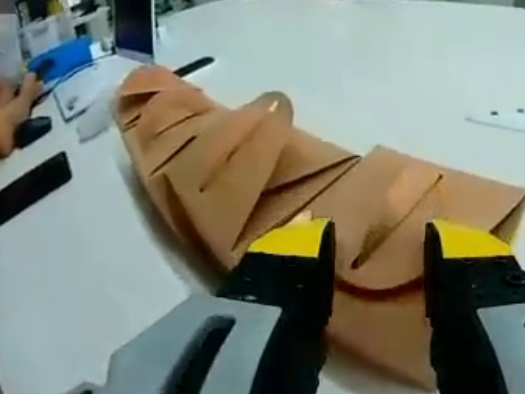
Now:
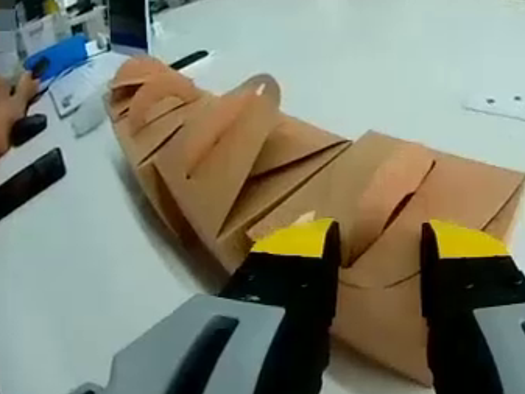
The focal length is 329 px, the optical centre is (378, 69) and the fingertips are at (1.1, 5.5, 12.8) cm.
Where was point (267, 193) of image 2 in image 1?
[279, 208]
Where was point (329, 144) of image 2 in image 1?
[340, 159]
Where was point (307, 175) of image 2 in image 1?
[318, 189]
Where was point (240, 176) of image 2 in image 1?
[254, 191]
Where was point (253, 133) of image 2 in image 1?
[266, 148]
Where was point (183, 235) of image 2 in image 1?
[193, 246]
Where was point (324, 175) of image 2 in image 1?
[335, 189]
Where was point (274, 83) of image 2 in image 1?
[287, 100]
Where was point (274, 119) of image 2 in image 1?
[287, 134]
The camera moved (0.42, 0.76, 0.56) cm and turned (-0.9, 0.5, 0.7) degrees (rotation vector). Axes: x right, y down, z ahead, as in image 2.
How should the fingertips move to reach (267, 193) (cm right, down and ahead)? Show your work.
In image 1: (279, 208)
Lens distortion: too large to triangulate
Depth ≈ 14.3 cm
Right of the camera ≈ -5.3 cm
Down from the camera ≈ 6.0 cm
Offset = (right, down, depth) − fingertips = (-5.3, 6.0, 14.3) − (1.1, 5.5, 12.8) = (-6.4, 0.5, 1.5) cm
Between the fingers? no
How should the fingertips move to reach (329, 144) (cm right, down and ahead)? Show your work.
In image 1: (340, 159)
Lens distortion: too large to triangulate
Depth ≈ 17.6 cm
Right of the camera = (x − centre x) × depth / focal length = (329 − 378) × 17.6 / 329 = -2.6 cm
Down from the camera = (y − centre y) × depth / focal length = (144 − 69) × 17.6 / 329 = 4.0 cm
Offset = (right, down, depth) − fingertips = (-2.6, 4.0, 17.6) − (1.1, 5.5, 12.8) = (-3.7, -1.5, 4.8) cm
Between the fingers? no
